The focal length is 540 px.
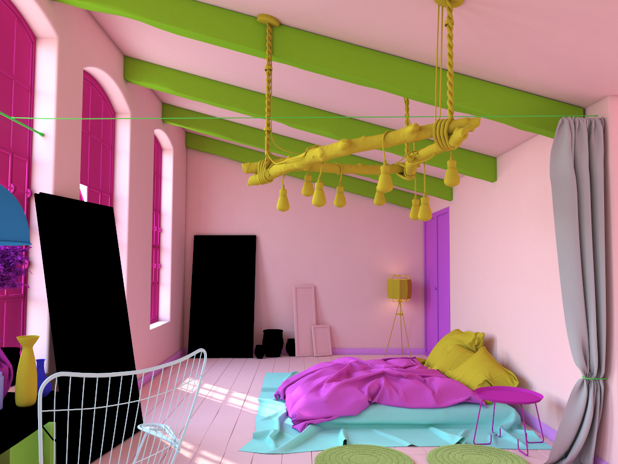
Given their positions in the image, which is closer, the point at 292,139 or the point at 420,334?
the point at 292,139

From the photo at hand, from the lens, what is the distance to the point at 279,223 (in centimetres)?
1005

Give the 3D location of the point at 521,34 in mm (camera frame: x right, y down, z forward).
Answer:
(1432, -1372, 3603)

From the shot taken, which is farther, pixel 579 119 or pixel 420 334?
pixel 420 334

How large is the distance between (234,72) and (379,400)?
3854 mm

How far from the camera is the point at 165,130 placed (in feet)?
27.7

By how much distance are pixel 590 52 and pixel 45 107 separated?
4302 millimetres

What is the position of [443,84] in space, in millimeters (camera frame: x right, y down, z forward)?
(1113, -1269, 4436)

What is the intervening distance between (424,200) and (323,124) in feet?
9.37

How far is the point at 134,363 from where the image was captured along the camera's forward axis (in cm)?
531

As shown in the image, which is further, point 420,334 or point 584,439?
point 420,334

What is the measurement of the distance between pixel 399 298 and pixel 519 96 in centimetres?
554

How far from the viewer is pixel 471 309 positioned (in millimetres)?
7359

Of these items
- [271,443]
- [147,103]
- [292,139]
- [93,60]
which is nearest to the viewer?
[271,443]

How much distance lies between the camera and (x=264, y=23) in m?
4.43

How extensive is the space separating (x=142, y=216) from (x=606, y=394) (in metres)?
5.69

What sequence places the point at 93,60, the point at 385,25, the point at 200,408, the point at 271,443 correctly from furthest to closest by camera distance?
the point at 200,408 → the point at 93,60 → the point at 271,443 → the point at 385,25

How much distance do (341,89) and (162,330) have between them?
4.83m

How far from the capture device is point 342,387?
548 cm

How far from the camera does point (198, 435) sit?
5.08 meters

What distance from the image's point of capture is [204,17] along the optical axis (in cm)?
442

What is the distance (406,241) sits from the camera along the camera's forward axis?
10084 millimetres

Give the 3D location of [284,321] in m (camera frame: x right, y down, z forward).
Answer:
(-0.45, 1.54, 9.95)
